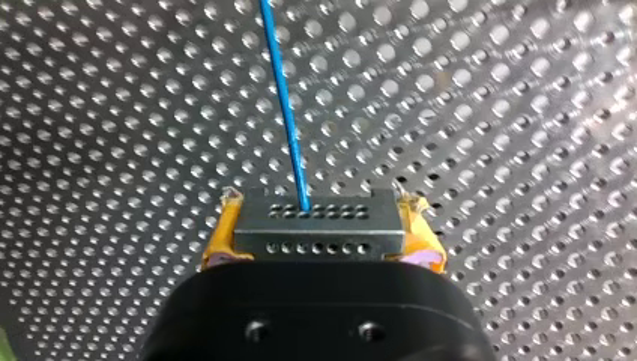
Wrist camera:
Given the perforated table at pixel [526, 113] and the point at [89, 33], the farther one from the lens is the point at [89, 33].
The point at [537, 161] is at a depth of 25.9cm.
Along the camera's viewing axis, the point at [550, 121] is 24.9cm out.
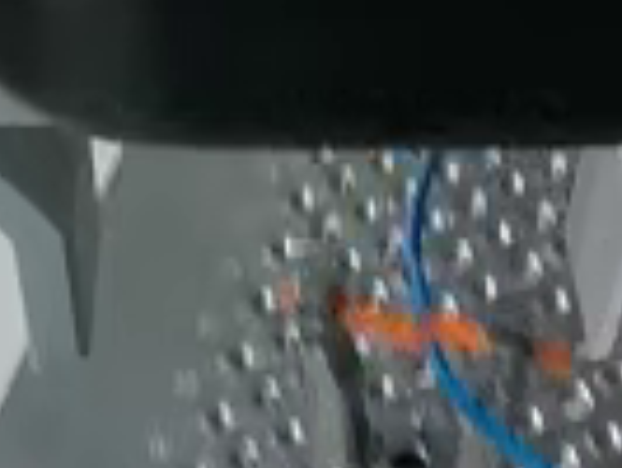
The point at [208, 446] is at a depth of 37.0cm.
Along the camera's viewing axis, the point at [203, 231] is 42.2cm out.
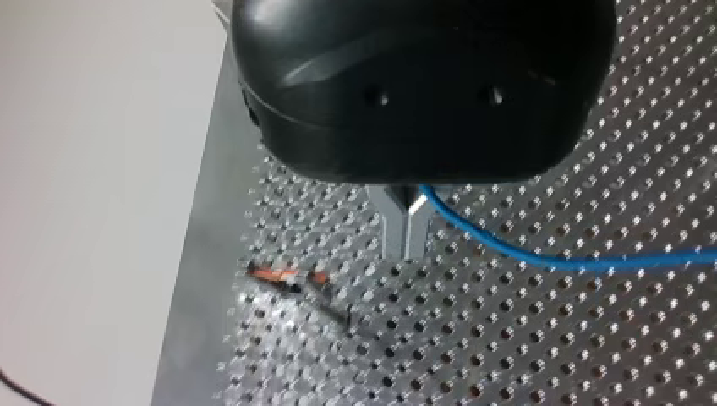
The point at [323, 361] is at a depth of 36.9cm.
Along the camera's viewing axis, the point at [159, 241] is 42.2cm out.
